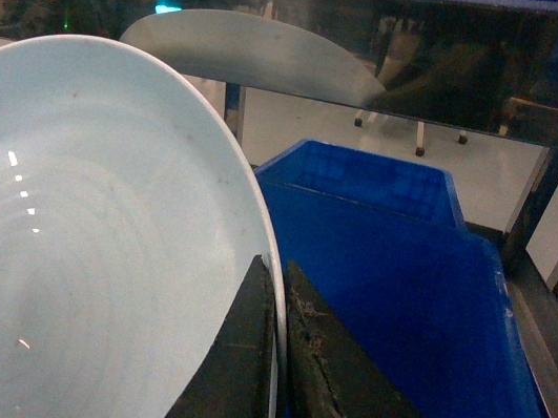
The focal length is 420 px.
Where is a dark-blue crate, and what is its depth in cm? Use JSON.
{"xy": [412, 189], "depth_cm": 93.8}
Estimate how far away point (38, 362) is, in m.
0.13
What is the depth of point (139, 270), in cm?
12.3
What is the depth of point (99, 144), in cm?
13.9
